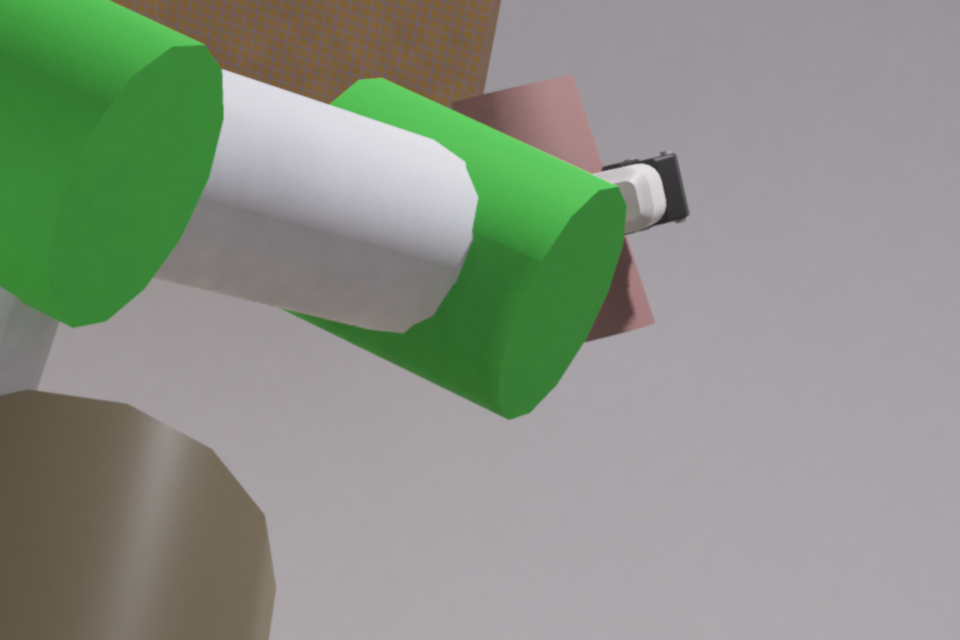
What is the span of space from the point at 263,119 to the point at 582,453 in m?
1.989

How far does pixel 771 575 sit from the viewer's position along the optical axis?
9.402ft

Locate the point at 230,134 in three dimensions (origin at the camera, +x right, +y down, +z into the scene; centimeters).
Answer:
(-7.2, -5.3, 96.1)

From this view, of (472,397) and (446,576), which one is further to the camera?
(446,576)

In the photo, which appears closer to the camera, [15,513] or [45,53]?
[15,513]

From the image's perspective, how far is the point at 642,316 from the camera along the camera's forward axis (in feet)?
4.471

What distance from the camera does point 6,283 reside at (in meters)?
0.897

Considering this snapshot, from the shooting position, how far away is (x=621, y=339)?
10.148 feet

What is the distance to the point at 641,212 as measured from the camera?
4.108 feet

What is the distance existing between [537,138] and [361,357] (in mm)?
1671

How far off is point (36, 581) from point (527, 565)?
7.669 ft

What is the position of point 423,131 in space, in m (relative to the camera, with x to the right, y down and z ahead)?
(-0.018, -0.062, 1.093)

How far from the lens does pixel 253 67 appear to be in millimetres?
3040

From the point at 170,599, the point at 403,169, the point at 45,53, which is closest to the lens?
the point at 170,599

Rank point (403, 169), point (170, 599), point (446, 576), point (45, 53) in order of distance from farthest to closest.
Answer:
point (446, 576) → point (403, 169) → point (45, 53) → point (170, 599)

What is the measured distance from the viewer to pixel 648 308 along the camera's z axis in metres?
1.372

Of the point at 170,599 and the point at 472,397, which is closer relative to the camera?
the point at 170,599

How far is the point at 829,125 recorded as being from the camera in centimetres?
343.0

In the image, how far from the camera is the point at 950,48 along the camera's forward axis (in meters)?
3.584

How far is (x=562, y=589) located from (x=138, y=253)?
1.906 metres

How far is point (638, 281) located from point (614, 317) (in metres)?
0.026

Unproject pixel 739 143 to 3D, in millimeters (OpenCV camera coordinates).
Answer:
(262, -178, 3378)

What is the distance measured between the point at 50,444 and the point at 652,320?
2.822ft
